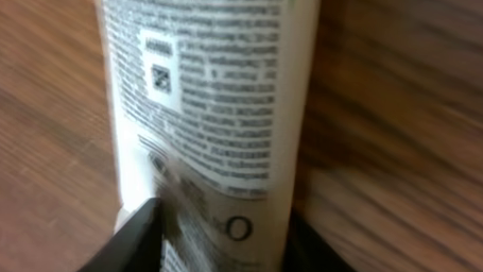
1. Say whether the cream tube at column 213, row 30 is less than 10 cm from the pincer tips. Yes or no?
yes
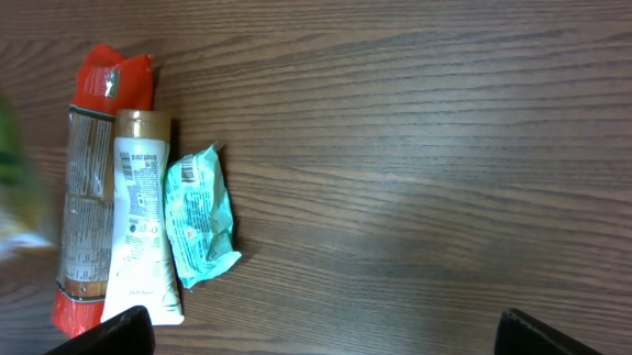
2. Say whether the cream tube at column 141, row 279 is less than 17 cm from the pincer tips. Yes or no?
no
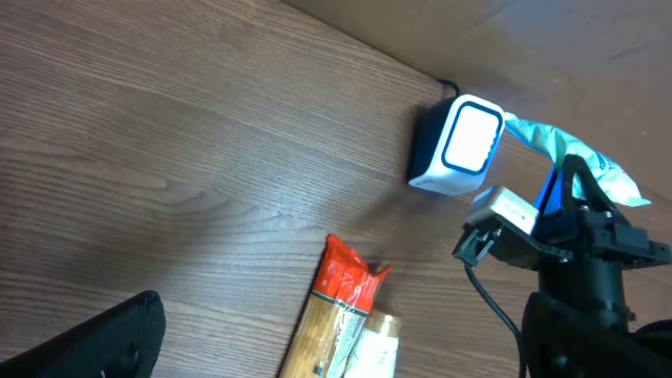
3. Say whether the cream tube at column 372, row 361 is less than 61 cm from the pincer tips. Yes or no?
yes
